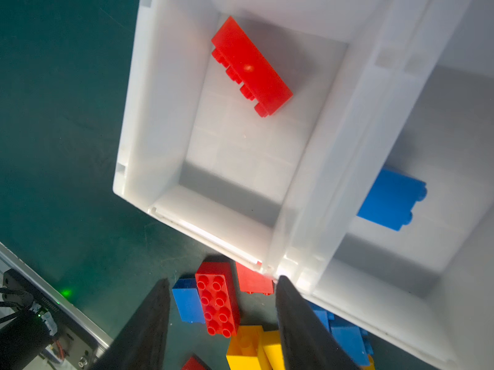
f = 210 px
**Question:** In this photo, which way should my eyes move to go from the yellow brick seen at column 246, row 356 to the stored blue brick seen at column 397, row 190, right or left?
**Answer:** right

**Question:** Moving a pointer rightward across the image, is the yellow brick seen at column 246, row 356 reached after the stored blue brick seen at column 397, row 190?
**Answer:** no

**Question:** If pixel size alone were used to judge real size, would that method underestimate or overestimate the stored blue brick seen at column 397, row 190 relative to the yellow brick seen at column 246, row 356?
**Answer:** overestimate

